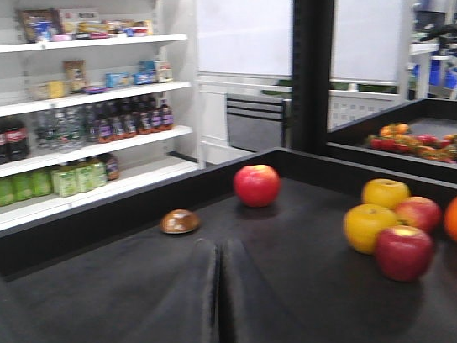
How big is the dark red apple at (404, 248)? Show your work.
Real size ≈ 8.0 cm
Opposite edges: (399, 280), (409, 226)
Size in the image = √((409 - 399)² + (280 - 226)²) = 55 px
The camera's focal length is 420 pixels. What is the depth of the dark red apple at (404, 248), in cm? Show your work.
Depth = focal length × real size / size in the image = 420 × 8.0 / 55 = 61.1 cm
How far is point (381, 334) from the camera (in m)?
0.510
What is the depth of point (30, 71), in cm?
247.5
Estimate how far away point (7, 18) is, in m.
2.332
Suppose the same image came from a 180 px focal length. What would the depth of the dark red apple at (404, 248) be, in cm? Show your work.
Depth = focal length × real size / size in the image = 180 × 8.0 / 55 = 26.2 cm
